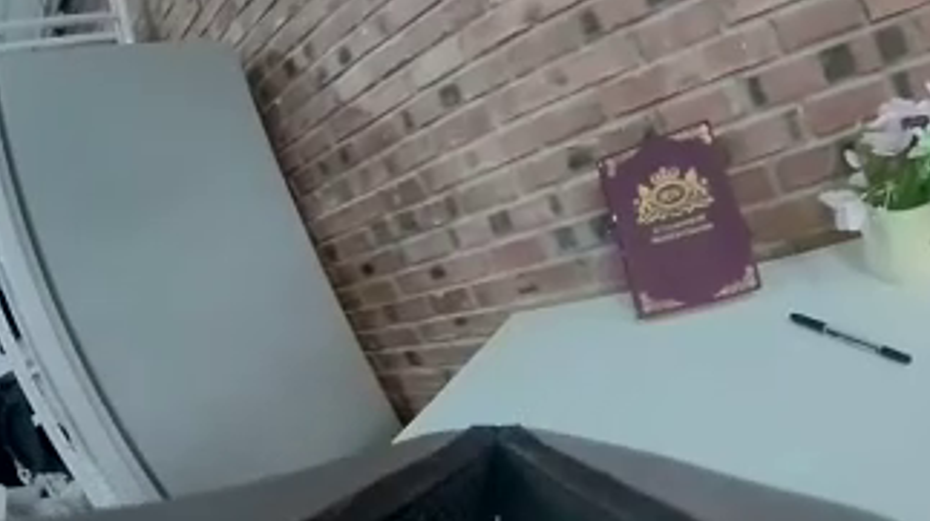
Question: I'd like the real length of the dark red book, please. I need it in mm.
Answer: 221

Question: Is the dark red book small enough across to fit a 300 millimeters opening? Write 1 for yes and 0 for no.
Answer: 1

